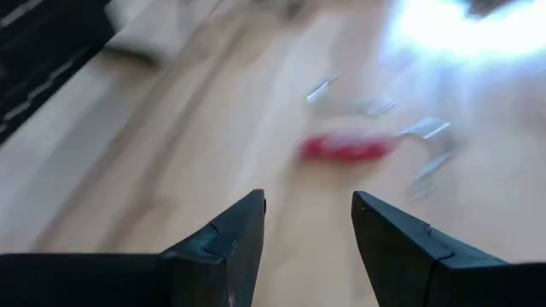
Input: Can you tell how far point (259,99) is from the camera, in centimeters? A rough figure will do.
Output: Approx. 27 cm
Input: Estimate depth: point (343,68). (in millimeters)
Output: Approx. 295 mm
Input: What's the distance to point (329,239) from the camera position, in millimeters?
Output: Approx. 202 mm
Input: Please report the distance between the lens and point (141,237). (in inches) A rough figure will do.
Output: Approx. 8 in
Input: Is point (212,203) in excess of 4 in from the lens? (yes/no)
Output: Yes
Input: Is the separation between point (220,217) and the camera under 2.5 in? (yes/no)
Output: No
